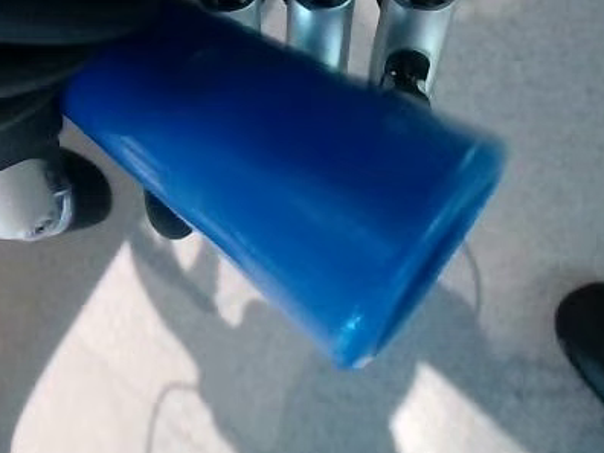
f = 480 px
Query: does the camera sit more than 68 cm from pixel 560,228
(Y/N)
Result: N
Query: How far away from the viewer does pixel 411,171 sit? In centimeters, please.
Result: Maybe 8 cm.
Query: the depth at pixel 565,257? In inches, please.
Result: Somewhere near 15 in.
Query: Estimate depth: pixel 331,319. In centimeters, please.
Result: The depth is 7 cm.
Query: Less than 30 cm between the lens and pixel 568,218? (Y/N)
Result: N
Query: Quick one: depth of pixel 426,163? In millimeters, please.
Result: I'd estimate 76 mm.
